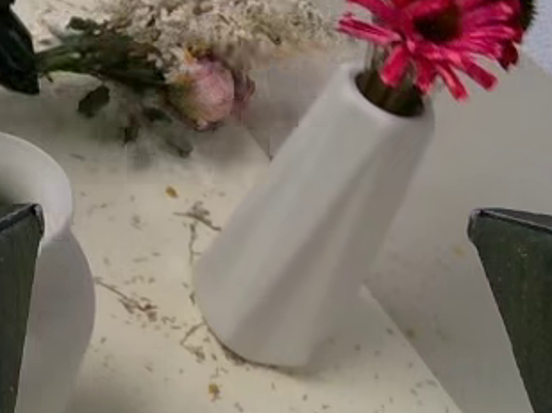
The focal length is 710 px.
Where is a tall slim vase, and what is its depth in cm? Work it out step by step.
Location: (290, 261)
Opposite edges: (264, 179), (374, 259)
Span in the image = √((374 − 264)² + (259 − 179)²) = 136 px
Physical span ≈ 6.2 cm
Distance from the camera = focal length × physical span / span in the image = 710 × 6.2 / 136 = 32.4 cm
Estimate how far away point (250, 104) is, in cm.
50.9
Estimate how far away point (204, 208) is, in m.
0.418
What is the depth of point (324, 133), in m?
0.278
